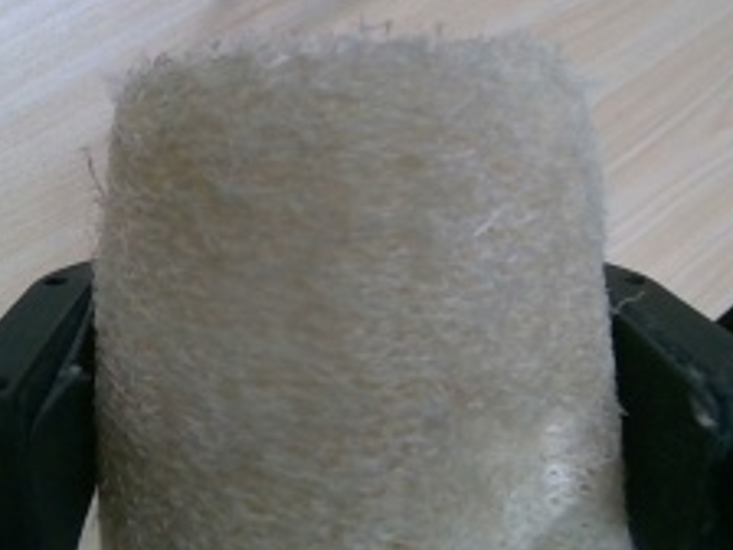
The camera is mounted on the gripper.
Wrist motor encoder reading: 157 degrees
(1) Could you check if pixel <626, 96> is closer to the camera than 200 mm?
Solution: no
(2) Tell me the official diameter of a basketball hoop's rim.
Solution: A regulation basketball rim is 18 inches (about 46 cm) in diameter.
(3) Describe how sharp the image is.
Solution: The image is rather soft and grainy, with fine detail blurred.
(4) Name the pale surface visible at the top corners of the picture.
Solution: A wood-grain surface
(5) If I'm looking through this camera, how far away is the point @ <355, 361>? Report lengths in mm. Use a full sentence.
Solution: The camera sees the point @ <355, 361> at a depth of 69 mm.
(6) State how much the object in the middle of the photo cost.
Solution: I can't tell what it cost from a photo.
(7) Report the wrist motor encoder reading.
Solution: The wrist motor encoder reads 157 degrees.
